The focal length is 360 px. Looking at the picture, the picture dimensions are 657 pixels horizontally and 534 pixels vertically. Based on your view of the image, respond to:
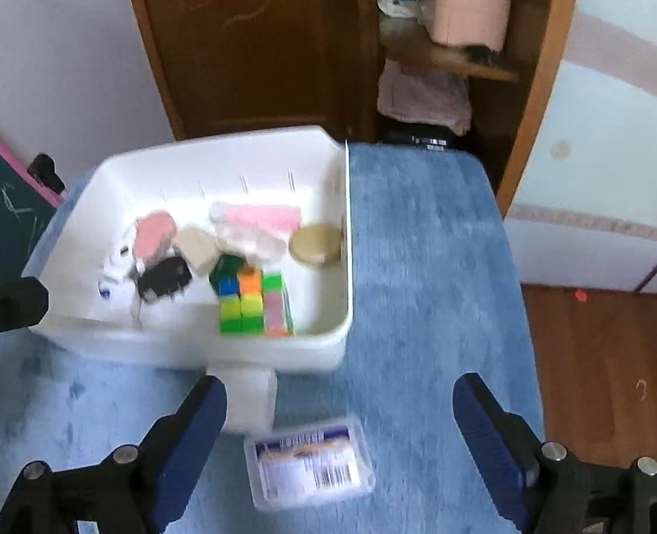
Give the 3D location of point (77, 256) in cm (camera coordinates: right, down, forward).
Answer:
(-27.9, -1.5, 32.8)

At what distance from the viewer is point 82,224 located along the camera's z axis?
1.107 feet

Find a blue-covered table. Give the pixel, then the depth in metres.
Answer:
[429, 234], 0.373 metres

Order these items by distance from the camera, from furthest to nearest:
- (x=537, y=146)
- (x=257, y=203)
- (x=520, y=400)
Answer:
(x=537, y=146), (x=257, y=203), (x=520, y=400)

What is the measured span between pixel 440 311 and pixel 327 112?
1.202m

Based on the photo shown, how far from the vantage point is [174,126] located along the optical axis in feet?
4.625

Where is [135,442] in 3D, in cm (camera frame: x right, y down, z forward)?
(-17.3, 15.3, 25.8)

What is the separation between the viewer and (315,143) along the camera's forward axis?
371mm

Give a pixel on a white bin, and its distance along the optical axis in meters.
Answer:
(336, 338), 0.224 meters

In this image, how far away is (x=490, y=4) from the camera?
544 millimetres

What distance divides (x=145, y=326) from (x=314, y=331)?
0.175 m

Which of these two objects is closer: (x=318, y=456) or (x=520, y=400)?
(x=318, y=456)

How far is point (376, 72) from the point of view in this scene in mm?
1140

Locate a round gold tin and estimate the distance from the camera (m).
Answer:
[316, 243], 0.357 m

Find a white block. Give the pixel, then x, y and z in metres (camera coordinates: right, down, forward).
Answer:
(249, 393), at (-0.061, 0.096, 0.257)

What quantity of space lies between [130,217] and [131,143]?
969mm

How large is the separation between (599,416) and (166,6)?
200.9 centimetres

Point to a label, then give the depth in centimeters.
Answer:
(310, 466), 21.8 centimeters

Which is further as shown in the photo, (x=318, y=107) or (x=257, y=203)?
(x=318, y=107)

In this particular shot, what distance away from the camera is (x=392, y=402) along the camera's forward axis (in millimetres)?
273

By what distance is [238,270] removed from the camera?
0.318 m

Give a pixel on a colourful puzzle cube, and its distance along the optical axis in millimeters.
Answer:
(252, 304), 275 millimeters

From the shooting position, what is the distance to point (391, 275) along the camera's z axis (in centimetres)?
34.6
